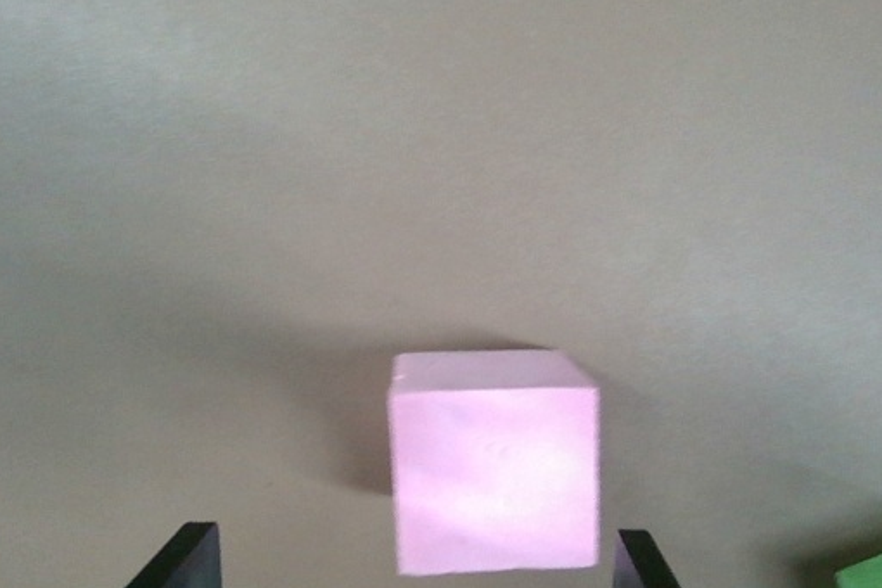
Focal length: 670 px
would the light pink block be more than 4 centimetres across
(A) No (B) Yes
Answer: B
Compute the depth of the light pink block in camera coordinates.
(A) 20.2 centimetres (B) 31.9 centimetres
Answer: A
